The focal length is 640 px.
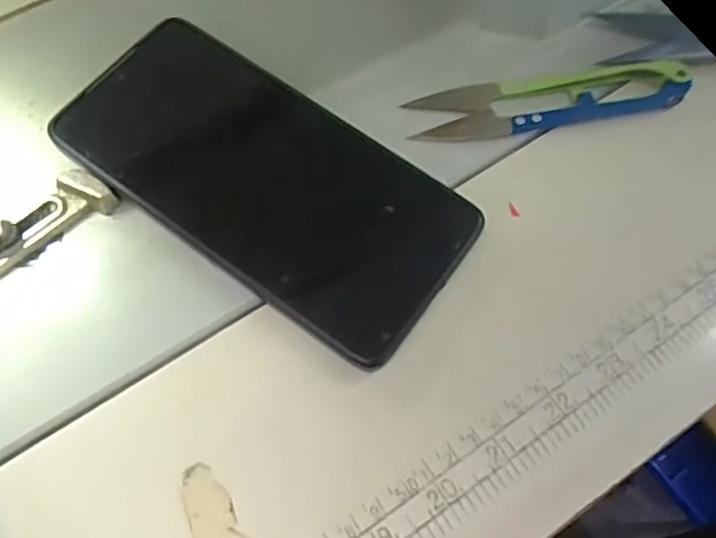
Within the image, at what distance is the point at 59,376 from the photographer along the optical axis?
23.4 centimetres

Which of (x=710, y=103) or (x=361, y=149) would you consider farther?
(x=710, y=103)

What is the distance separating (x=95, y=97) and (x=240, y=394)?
5.29 inches

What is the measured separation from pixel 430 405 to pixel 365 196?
0.266 feet

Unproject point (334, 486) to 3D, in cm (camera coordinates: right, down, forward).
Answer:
(-0.8, 7.3, 21.6)

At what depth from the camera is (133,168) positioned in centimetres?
24.6

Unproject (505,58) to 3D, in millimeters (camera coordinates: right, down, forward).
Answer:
(65, -94, 284)

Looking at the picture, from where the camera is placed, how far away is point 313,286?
9.18 inches

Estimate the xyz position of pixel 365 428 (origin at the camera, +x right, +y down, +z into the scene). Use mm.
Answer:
(2, 55, 223)

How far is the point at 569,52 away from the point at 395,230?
0.392 feet

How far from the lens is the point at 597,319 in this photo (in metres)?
0.242

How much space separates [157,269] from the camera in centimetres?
24.7

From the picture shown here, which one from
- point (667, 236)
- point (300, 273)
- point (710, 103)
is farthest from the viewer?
point (710, 103)

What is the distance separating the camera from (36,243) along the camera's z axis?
243mm

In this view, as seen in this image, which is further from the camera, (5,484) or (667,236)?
(667,236)

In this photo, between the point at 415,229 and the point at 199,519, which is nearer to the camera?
the point at 199,519

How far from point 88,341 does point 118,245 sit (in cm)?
3.8

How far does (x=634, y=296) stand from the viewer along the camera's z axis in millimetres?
246

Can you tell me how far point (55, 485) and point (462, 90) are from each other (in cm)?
21.8

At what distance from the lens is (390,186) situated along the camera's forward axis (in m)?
0.246

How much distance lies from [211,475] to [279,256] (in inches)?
3.14

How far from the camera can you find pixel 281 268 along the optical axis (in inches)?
9.21

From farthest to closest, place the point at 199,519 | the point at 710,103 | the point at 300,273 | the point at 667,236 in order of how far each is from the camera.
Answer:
the point at 710,103, the point at 667,236, the point at 300,273, the point at 199,519
